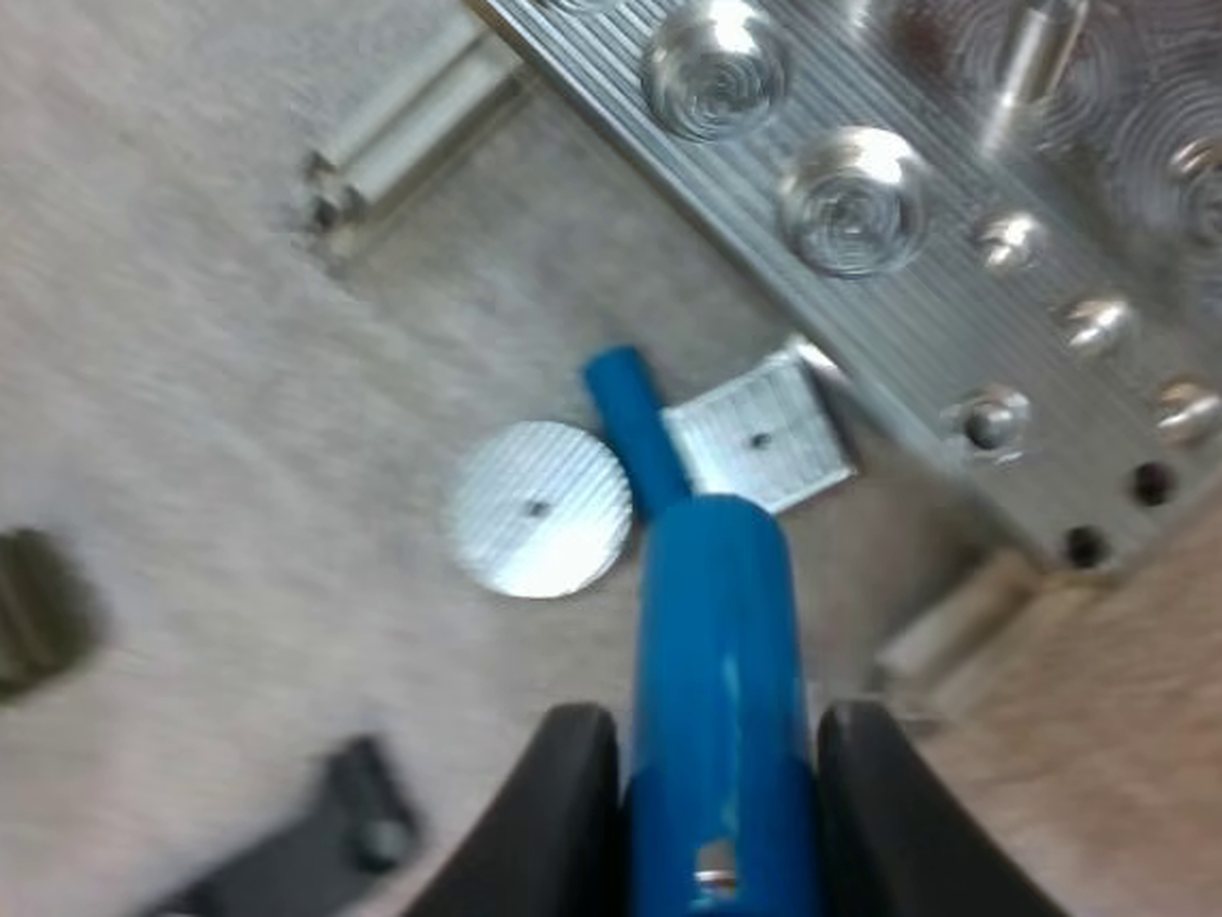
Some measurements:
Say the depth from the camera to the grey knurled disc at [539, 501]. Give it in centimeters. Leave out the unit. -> 36.0
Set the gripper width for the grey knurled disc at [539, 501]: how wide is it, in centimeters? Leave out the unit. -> 5.0
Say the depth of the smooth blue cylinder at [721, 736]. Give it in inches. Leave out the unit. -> 4.2
